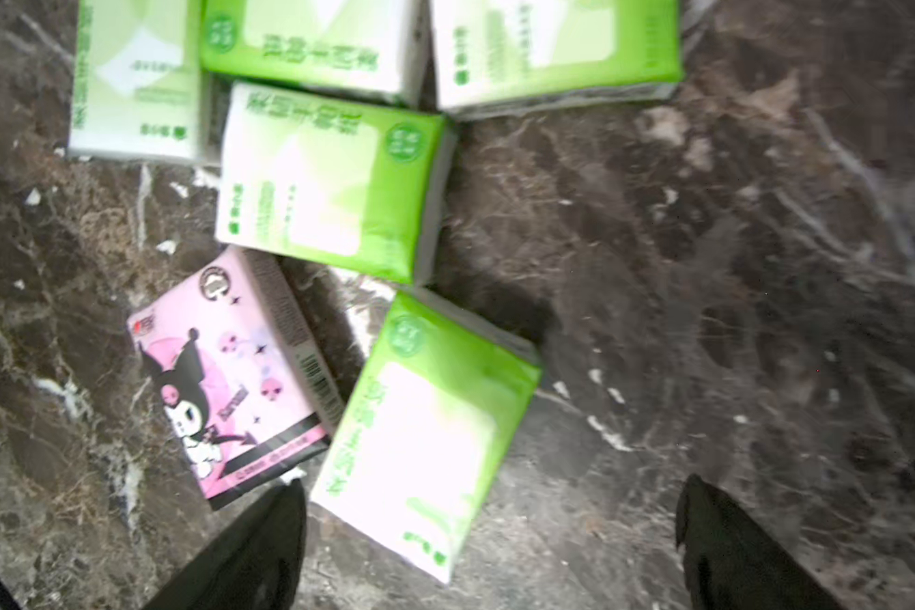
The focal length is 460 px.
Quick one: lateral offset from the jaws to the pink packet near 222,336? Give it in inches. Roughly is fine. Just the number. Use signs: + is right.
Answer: -4
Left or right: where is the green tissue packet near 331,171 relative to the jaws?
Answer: left
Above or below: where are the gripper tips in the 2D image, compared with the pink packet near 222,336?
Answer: below
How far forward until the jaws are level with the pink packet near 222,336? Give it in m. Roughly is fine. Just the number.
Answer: 0.06
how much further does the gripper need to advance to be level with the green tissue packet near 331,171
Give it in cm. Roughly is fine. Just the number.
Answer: 8
